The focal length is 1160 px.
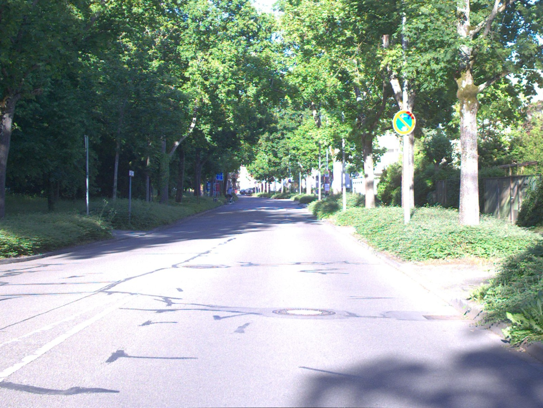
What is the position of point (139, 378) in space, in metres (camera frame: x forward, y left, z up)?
(9.20, 1.04, -1.37)

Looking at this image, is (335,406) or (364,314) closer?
(335,406)

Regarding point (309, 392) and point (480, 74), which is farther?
point (480, 74)

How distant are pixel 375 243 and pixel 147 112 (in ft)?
62.2

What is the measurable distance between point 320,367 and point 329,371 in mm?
206

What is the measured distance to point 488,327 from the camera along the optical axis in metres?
13.2

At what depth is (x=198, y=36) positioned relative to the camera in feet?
217

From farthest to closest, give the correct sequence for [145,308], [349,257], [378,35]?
[378,35] > [349,257] > [145,308]

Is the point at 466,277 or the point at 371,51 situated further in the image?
the point at 371,51

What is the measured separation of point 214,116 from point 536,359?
2297 inches

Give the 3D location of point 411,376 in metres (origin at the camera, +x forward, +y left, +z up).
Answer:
(9.69, -1.17, -1.42)

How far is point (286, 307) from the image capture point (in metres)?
15.0

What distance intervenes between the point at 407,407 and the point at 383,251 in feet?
66.0

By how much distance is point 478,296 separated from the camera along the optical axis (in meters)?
15.3

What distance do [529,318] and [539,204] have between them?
25335mm

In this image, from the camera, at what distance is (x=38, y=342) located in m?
11.1

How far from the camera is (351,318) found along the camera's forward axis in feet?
45.1

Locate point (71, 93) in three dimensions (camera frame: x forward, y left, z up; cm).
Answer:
(4929, 846, 464)

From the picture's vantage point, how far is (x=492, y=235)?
891 inches

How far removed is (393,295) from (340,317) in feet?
10.5

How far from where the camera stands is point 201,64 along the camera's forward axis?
6644 centimetres

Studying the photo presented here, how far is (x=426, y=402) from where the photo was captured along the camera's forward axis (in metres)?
8.42

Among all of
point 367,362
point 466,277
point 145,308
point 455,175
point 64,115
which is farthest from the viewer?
point 455,175
